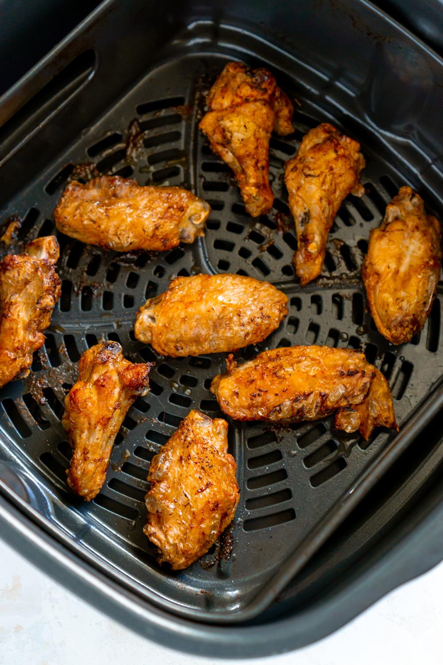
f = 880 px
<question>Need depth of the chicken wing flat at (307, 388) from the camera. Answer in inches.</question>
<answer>17.9 inches</answer>
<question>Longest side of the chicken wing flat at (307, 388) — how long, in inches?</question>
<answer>3.7 inches</answer>
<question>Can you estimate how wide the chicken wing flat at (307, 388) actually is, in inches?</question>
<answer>1.5 inches</answer>
